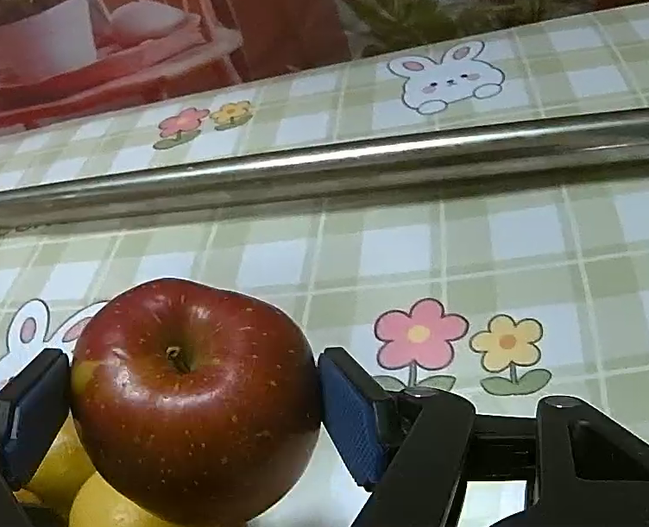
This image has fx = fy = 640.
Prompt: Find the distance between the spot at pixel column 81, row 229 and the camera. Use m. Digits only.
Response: 0.407

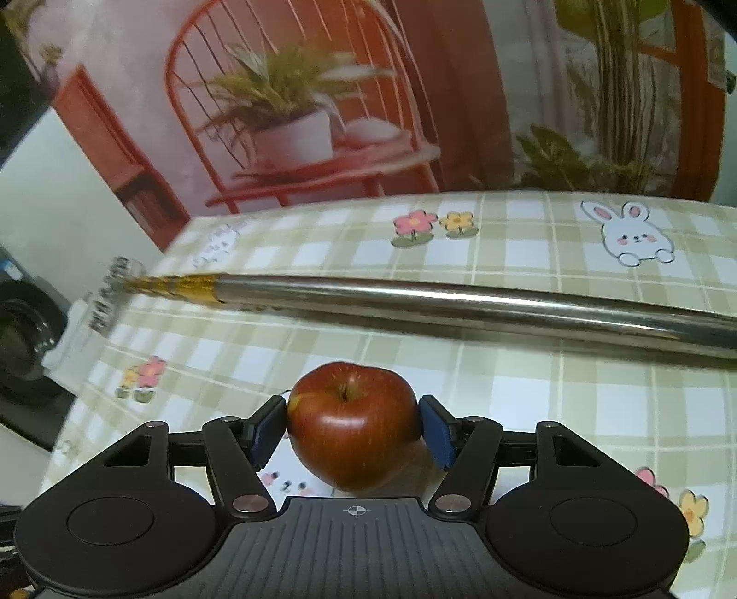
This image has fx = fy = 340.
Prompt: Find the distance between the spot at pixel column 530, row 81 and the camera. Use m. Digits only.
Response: 0.325

